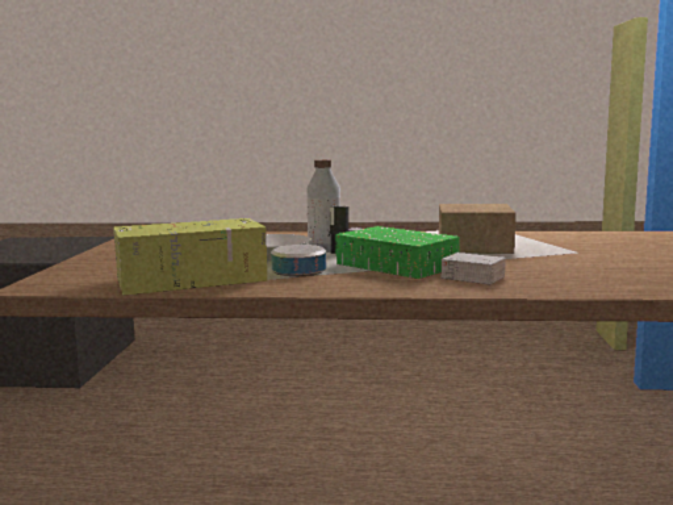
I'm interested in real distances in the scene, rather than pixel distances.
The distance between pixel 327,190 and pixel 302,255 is 8 inches.
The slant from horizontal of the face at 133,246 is 90°.
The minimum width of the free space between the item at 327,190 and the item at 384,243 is 3 inches.
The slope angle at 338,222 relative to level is 90°.
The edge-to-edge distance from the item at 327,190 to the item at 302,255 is 4 inches.
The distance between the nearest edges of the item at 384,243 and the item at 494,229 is 3 inches.
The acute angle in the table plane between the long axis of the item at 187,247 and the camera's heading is 69°.
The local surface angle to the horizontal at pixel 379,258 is 90°.
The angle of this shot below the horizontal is 11°.
